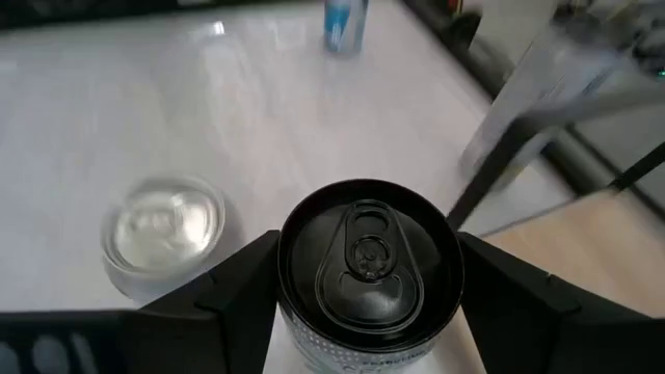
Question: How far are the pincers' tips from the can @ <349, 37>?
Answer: 15.2 inches

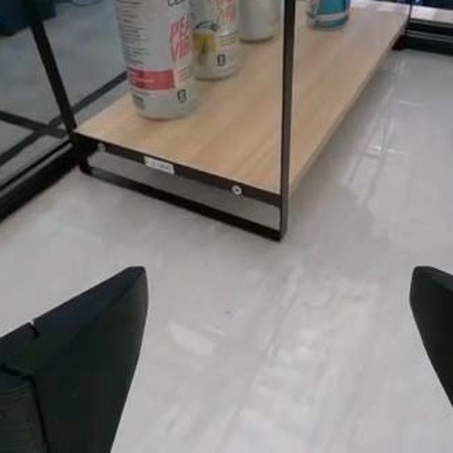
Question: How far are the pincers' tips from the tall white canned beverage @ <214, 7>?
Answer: 13.8 inches

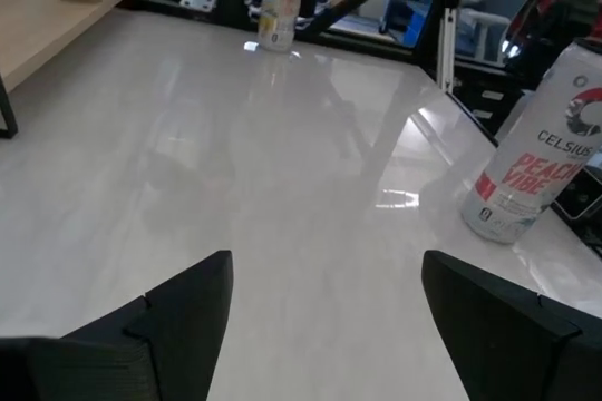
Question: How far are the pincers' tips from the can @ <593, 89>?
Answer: 9.1 inches

